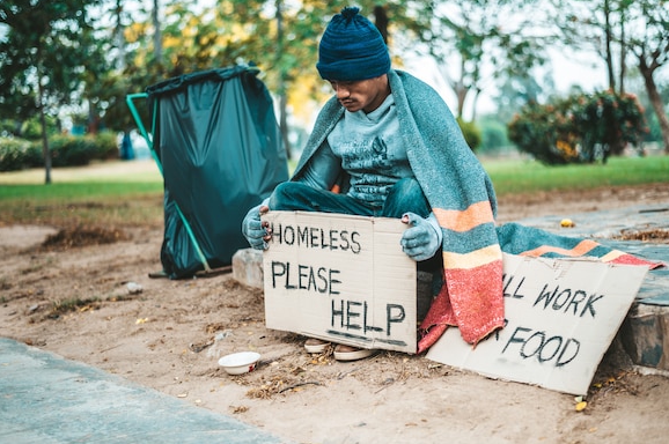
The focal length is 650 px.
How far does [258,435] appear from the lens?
1860 millimetres

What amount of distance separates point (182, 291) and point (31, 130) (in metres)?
33.3

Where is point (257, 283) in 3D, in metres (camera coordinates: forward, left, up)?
(3.61, 0.42, -0.34)

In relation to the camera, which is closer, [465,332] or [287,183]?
[465,332]

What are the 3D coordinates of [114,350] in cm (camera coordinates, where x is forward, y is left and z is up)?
(282, 95, -55)

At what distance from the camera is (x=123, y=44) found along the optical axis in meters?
26.0

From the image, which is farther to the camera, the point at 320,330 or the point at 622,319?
the point at 320,330

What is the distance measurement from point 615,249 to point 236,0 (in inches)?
319

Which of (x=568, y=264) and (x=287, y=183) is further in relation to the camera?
(x=287, y=183)

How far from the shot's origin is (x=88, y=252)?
557cm

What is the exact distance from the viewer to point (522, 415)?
1.86 m

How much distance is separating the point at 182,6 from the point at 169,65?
7.89 ft

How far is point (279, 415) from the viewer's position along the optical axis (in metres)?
2.01

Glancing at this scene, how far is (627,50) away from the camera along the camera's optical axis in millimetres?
17741

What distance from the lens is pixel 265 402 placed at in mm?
2126

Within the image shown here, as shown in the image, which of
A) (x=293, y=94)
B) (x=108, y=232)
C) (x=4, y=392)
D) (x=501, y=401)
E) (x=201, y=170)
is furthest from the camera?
(x=293, y=94)

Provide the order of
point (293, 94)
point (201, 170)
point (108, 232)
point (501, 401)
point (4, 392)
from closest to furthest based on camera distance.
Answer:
point (501, 401)
point (4, 392)
point (201, 170)
point (108, 232)
point (293, 94)

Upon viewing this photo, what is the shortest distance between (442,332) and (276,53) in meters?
8.48

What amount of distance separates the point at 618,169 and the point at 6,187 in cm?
1353

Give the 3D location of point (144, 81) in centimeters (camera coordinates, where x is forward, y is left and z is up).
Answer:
(1054, 307, 227)

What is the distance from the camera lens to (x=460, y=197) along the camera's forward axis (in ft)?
7.79

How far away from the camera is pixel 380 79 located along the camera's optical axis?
2528mm

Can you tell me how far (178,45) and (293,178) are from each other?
11511 mm
